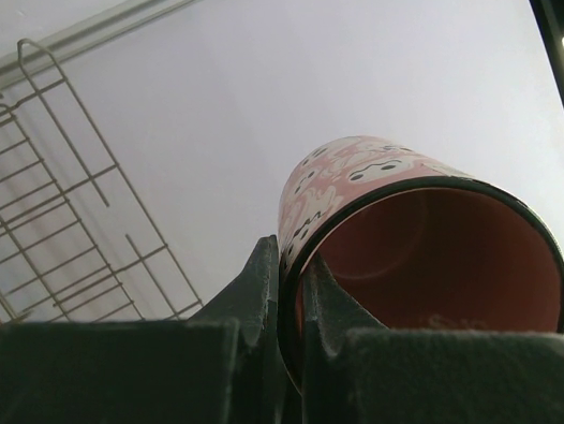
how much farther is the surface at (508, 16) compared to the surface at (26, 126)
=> by 9.9 cm
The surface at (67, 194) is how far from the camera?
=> About 59.6 cm from the camera.
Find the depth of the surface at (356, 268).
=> Maybe 19.7 cm.
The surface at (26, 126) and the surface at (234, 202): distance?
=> Just about 30.3 cm.
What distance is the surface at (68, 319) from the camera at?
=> 57.9 cm from the camera.
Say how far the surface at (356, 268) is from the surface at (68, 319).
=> That's roughly 51.7 cm.
